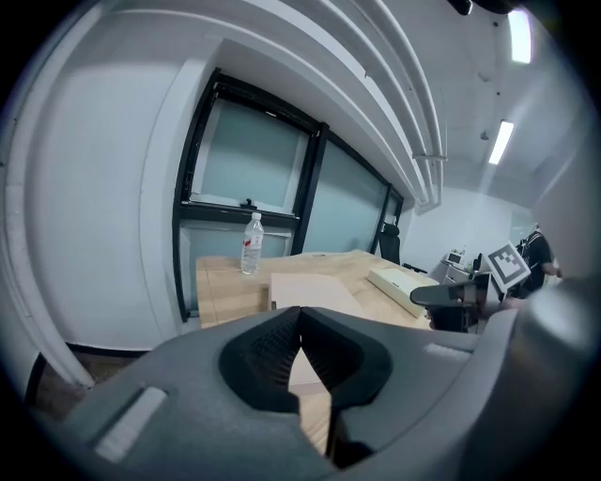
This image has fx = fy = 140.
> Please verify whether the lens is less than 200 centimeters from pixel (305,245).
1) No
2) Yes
2)
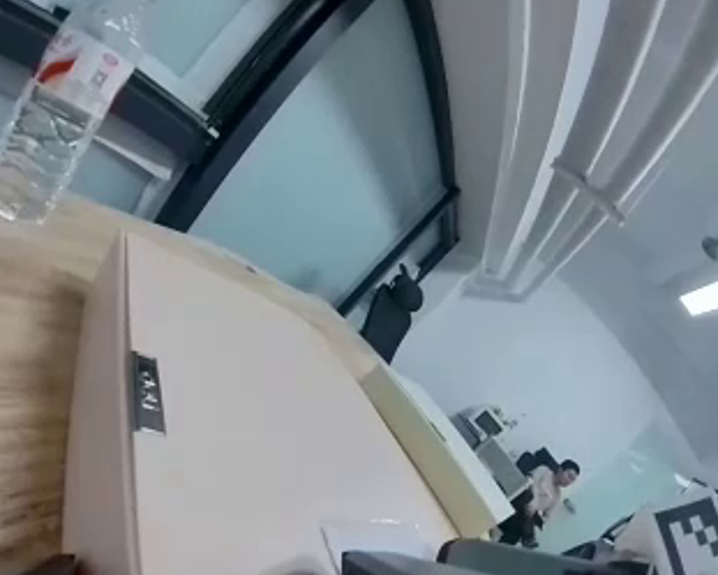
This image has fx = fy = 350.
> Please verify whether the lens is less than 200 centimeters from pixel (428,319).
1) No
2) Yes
1)
